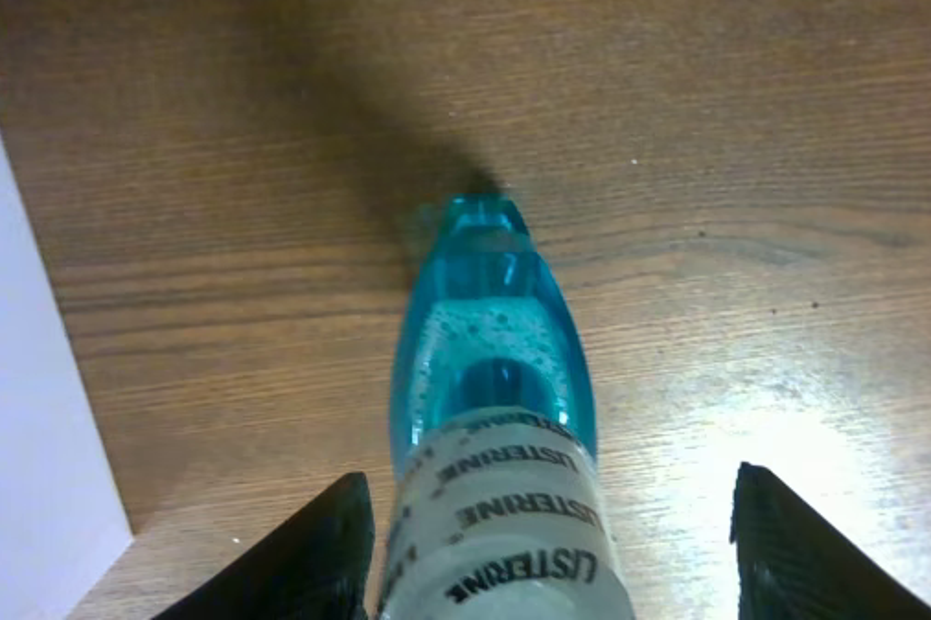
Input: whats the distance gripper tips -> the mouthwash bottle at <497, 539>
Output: Estimated at 2.8 cm.
